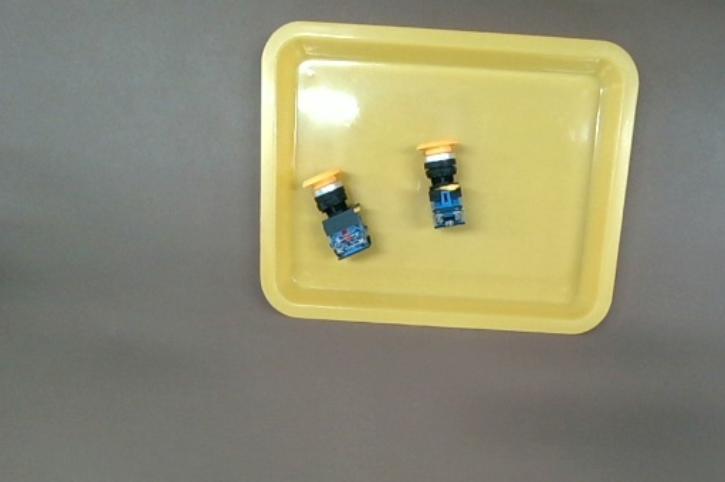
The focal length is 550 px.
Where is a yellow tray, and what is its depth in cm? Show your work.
Position in the image: (539, 108)
Opposite edges: (261, 166), (625, 189)
Size in the image = sqrt((625 - 261)^2 + (189 - 166)^2) = 365 px
True size ≈ 33.5 cm
Distance from the camera = focal length * true size / size in the image = 550 * 33.5 / 365 = 50.5 cm
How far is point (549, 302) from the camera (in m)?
0.548
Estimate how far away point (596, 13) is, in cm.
49.5
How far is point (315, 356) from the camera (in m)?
0.560
